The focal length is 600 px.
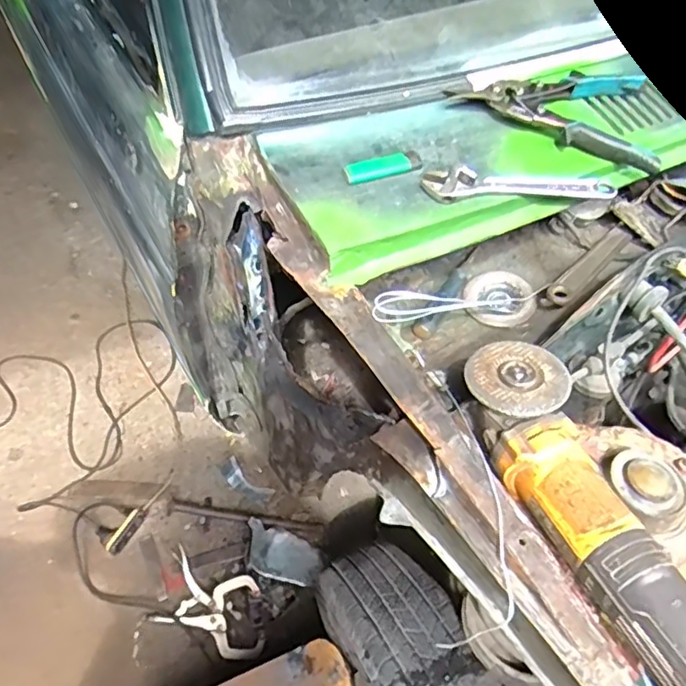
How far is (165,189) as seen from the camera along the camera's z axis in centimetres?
68.2

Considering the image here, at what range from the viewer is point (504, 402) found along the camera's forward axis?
47.5cm

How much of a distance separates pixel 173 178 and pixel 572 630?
1.904ft

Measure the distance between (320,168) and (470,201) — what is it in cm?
15.9

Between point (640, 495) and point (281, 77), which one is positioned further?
point (281, 77)

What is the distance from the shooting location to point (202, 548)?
139.8 centimetres

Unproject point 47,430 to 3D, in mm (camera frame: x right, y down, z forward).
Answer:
(-771, 228, 1566)

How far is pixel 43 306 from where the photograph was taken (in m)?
1.840

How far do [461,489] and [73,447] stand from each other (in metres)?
1.318

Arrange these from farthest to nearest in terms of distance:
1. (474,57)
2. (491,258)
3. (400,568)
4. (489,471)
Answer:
1. (400,568)
2. (491,258)
3. (474,57)
4. (489,471)

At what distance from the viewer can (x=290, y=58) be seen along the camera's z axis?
25.91 inches

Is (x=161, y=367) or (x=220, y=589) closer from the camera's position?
(x=220, y=589)

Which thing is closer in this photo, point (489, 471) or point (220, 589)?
point (489, 471)

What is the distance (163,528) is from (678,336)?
1.177 meters

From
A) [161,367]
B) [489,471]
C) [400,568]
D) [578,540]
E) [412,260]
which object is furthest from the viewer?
[161,367]

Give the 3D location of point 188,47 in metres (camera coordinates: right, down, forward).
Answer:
(-0.169, -0.323, 0.656)

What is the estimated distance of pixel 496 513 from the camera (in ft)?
1.563

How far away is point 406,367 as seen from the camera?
0.548 meters

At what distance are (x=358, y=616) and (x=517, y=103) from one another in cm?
67.7

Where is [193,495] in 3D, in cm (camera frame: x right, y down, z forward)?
(-36.8, 37.6, 148.0)

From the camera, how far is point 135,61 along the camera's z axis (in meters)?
0.909

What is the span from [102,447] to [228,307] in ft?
3.092

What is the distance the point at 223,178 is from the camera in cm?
65.1
